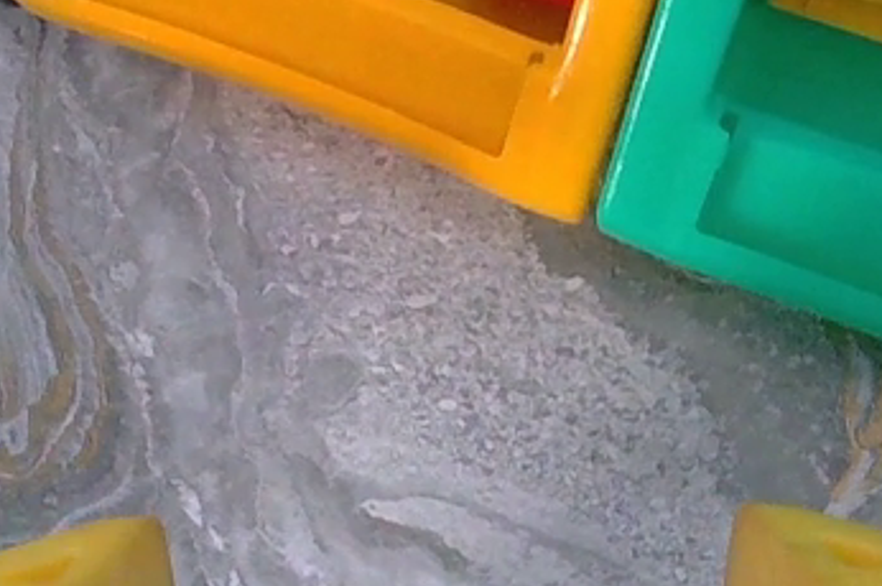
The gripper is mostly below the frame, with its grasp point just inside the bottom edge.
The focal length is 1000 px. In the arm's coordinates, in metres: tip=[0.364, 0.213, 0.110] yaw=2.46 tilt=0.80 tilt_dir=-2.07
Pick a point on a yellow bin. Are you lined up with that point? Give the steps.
Yellow bin: pixel (309, 6)
Going straight down, the gripper lands at: (540, 551)
Gap right in the picture ≈ -0.030 m
Gap up in the picture ≈ 0.086 m
Picture right, in the arm's axes = (cos(yaw), sin(yaw)) = (cos(2.46), sin(2.46)) = (-0.777, 0.630)
Picture up, in the arm's axes = (-sin(yaw), cos(yaw)) = (-0.630, -0.777)
Move = gap right * picture right + gap up * picture up = -0.030 * (-0.777, 0.630) + 0.086 * (-0.630, -0.777) = (-0.031, -0.086) m
Goal = tip + move = (0.364, 0.213) + (-0.031, -0.086) = (0.333, 0.127) m
Length of the move = sqrt((-0.031)^2 + (-0.086)^2) = 0.091 m
Lined up (within 0.02 m)? 0.091 >= 0.02, so no
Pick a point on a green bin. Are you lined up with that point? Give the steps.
Green bin: pixel (845, 210)
Going straight down, the gripper lands at: (540, 551)
Gap right in the picture ≈ 0.050 m
Gap up in the picture ≈ 0.046 m
Picture right, in the arm's axes = (cos(yaw), sin(yaw)) = (cos(2.46), sin(2.46)) = (-0.777, 0.630)
Picture up, in the arm's axes = (-sin(yaw), cos(yaw)) = (-0.630, -0.777)
Move = gap right * picture right + gap up * picture up = 0.050 * (-0.777, 0.630) + 0.046 * (-0.630, -0.777) = (-0.068, -0.004) m
Goal = tip + move = (0.364, 0.213) + (-0.068, -0.004) = (0.296, 0.209) m
Length of the move = sqrt((-0.068)^2 + (-0.004)^2) = 0.068 m
Lined up (within 0.02 m)? 0.068 >= 0.02, so no
